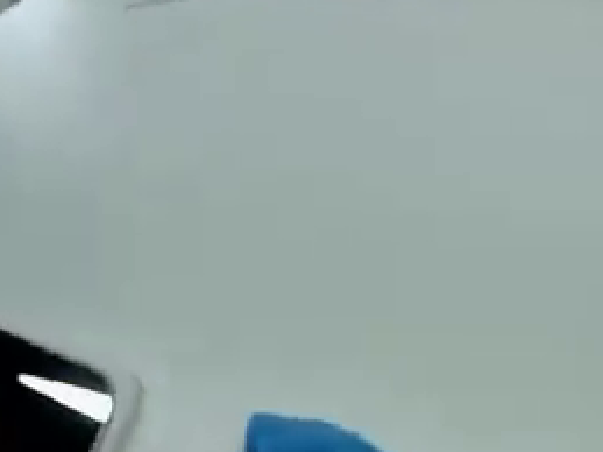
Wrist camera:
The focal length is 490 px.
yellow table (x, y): Not in frame
